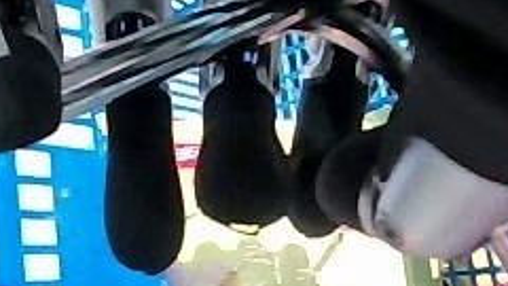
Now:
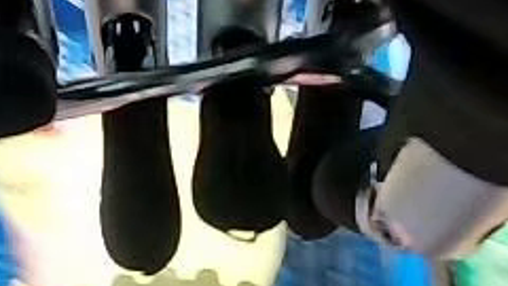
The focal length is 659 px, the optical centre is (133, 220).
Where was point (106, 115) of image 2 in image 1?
on the gripper
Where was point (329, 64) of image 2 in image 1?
moved
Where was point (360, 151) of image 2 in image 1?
on the gripper
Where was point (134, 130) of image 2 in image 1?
on the gripper
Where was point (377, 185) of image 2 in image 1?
on the gripper
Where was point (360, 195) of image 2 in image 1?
on the gripper
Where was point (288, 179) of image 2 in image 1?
on the gripper
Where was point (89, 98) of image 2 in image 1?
on the gripper
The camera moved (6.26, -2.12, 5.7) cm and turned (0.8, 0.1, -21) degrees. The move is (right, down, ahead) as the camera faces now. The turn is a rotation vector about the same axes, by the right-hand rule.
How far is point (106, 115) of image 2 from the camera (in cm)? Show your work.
Same point in image 1: it moves with the camera, so can't triangulate
Estimated depth ≈ 13.7 cm
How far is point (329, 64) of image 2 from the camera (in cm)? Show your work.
Same point in image 1: it moved, so can't triangulate
Estimated depth ≈ 12.9 cm
